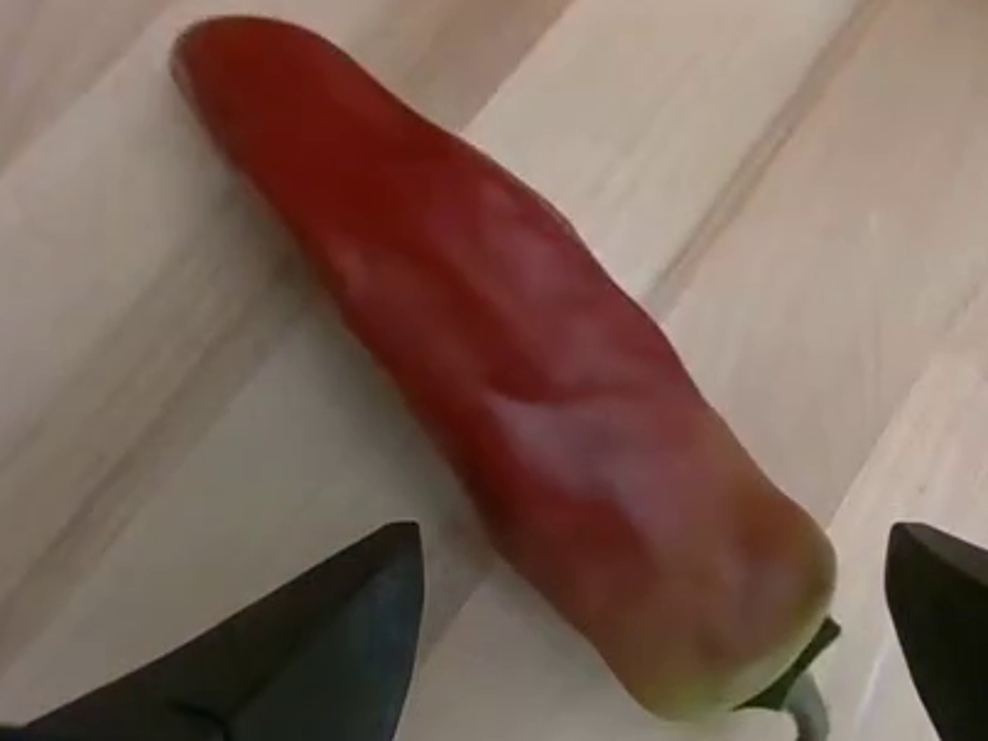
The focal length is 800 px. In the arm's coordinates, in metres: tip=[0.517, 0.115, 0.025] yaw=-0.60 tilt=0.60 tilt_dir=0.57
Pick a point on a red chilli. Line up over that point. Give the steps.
Red chilli: at (525, 396)
Going straight down, the gripper lands at: (660, 557)
Gap right in the picture ≈ -0.020 m
Gap up in the picture ≈ 0.020 m
Picture right, in the arm's axes = (cos(yaw), sin(yaw)) = (cos(-0.60), sin(-0.60)) = (0.825, -0.565)
Picture up, in the arm's axes = (-sin(yaw), cos(yaw)) = (0.565, 0.825)
Move = gap right × picture right + gap up × picture up = -0.020 × (0.825, -0.565) + 0.020 × (0.565, 0.825) = (-0.005, 0.028) m
Goal = tip + move = (0.517, 0.115) + (-0.005, 0.028) = (0.512, 0.143) m
Distance to move = √((-0.005)² + 0.028²) = 0.028 m
Already lined up (within 0.02 m)? 0.028 ≥ 0.02, so no
